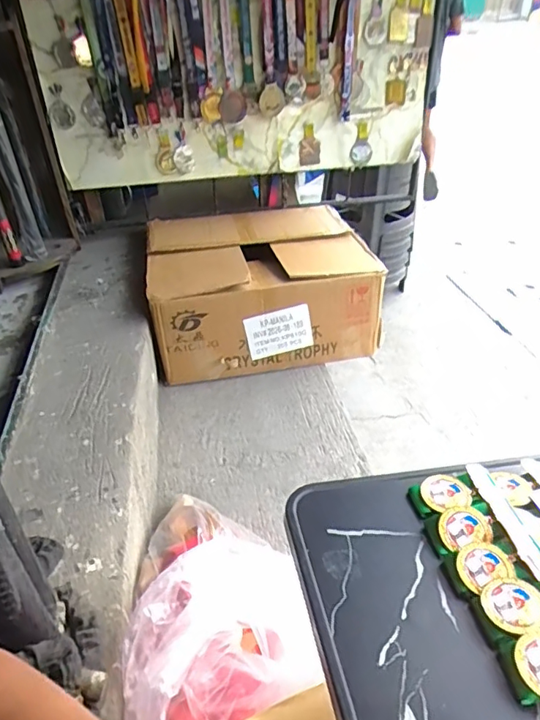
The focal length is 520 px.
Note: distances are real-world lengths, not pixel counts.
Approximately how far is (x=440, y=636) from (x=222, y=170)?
1.39 metres

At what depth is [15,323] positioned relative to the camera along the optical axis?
1296mm

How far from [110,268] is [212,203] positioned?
1.261ft

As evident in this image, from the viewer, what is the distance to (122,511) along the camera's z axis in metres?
0.81

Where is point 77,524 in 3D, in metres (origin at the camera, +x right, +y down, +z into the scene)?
(-0.287, 0.245, 0.781)

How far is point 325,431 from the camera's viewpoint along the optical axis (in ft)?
3.86

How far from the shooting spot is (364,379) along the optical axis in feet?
5.71

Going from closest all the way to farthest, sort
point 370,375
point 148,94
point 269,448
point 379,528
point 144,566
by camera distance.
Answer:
1. point 379,528
2. point 144,566
3. point 269,448
4. point 148,94
5. point 370,375

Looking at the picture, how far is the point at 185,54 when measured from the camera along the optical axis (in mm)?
1257

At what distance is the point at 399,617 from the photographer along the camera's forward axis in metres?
0.34

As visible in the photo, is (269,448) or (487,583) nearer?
(487,583)

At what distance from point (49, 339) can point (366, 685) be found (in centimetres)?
108.9

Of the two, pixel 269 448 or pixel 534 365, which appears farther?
pixel 534 365

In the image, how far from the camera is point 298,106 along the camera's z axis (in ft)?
4.62

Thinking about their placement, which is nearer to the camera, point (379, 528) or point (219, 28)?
point (379, 528)

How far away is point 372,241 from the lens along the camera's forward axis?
1940 millimetres

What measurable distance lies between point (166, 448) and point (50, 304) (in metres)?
0.48

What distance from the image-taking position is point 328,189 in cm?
189.8

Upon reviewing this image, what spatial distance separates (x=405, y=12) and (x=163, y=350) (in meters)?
1.07

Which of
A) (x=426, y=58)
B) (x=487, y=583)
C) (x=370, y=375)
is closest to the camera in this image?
(x=487, y=583)

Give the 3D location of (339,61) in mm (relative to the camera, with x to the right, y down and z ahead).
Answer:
(183, -781, 1372)

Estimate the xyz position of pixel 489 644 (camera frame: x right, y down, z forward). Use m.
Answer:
(0.137, 0.177, 0.326)

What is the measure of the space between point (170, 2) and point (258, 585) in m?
1.19
